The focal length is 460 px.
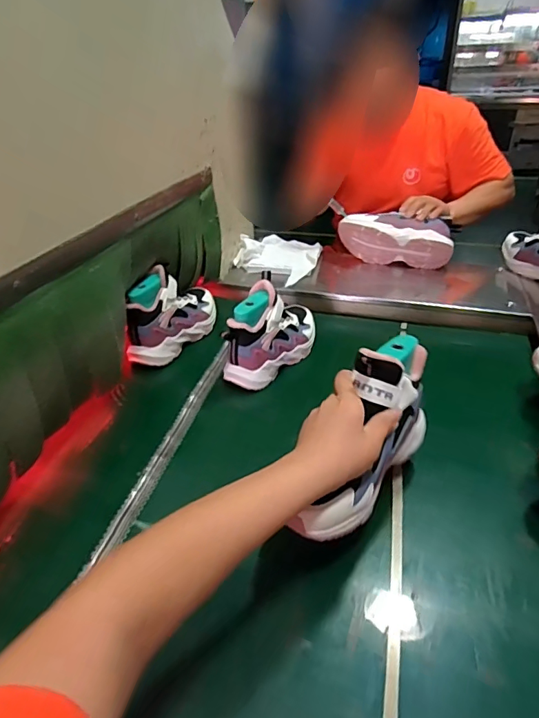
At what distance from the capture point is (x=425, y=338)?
101.3 cm

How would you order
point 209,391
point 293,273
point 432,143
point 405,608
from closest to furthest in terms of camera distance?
point 405,608, point 209,391, point 293,273, point 432,143

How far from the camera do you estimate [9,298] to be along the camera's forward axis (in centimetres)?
47.3

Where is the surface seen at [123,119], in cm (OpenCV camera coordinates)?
(-23.4, -38.3, 73.3)

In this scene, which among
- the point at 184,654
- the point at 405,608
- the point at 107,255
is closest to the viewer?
the point at 184,654

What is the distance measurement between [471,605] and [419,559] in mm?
61

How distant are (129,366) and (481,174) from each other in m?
0.952

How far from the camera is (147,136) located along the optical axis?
78.0 cm

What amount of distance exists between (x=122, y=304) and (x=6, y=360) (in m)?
0.206

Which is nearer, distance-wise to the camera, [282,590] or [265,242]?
[282,590]

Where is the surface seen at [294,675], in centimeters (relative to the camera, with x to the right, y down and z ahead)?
(2.2, 27.5, 39.8)

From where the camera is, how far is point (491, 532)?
51.8 cm

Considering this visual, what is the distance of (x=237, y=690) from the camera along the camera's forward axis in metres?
0.387

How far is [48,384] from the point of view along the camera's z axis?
53.3 cm

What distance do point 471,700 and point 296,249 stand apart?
0.889 metres

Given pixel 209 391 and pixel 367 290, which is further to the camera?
pixel 367 290

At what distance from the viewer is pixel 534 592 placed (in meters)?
0.456

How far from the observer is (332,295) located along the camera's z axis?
0.981m

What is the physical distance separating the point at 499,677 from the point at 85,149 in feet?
2.726

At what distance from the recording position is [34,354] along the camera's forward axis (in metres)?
0.510

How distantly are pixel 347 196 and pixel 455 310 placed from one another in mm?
478

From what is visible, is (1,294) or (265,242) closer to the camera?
(1,294)

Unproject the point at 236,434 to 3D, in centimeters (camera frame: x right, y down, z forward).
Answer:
(-5.2, 11.9, 72.1)
